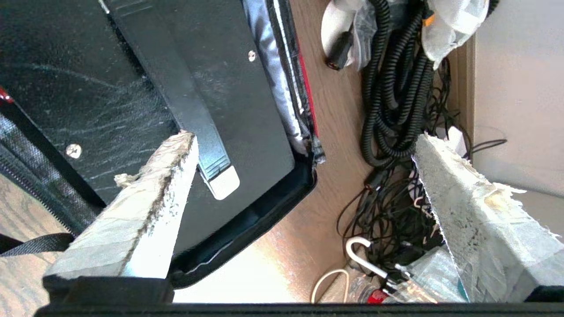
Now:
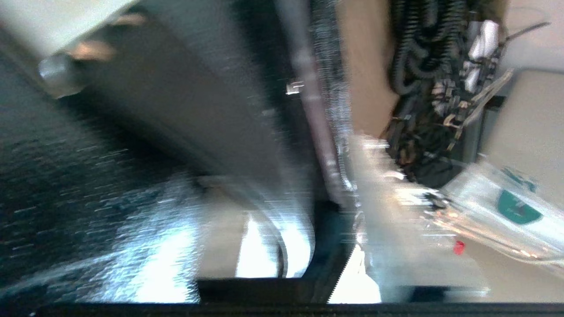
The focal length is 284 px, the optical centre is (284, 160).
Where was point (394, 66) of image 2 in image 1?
[365, 136]
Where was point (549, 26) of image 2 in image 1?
[508, 144]
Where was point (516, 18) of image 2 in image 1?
[481, 135]
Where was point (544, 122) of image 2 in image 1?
hidden
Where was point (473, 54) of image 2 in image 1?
hidden
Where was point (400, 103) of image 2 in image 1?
[373, 174]
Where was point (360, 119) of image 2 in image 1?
[332, 173]
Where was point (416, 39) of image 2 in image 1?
[383, 117]
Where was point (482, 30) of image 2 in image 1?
[450, 135]
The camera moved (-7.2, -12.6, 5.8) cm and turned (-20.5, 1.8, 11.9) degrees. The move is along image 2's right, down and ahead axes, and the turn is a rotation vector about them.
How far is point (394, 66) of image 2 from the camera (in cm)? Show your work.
Match in image 1: (365, 136)
Lens distortion: small
Corrected for the turn = (365, 136) rotated by (20.5, -1.8, -11.9) degrees = (345, 9)
Disparity in y = 9 - 66 = -57 px
Pixels from centre = 9 - 160 = -151 px
Depth = (focal length · move down - pixels from centre · move ahead) / disparity = (284 · (-12.6) - (-151) · 5.8) / (-57) = (-3578.4 - (-875.8)) / (-57) = -2702.6 / (-57) = 47.4 cm
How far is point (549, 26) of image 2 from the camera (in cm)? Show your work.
Match in image 1: (508, 144)
Lens distortion: small
Corrected for the turn = (508, 144) rotated by (20.5, -1.8, -11.9) degrees = (500, -14)
Disparity in x = 500 - 549 = -49 px
Pixels from centre = 500 - 284 = 216 px
Depth = (focal length · move right - pixels from centre · move ahead) / disparity = (284 · (-7.2) - 216 · 5.8) / (-49) = (-2044.8 - 1252.8) / (-49) = -3297.6 / (-49) = 67.3 cm
